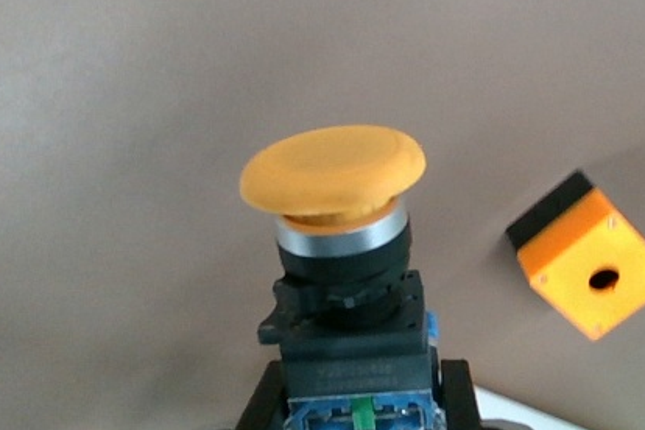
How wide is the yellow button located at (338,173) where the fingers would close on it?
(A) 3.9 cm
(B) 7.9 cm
A
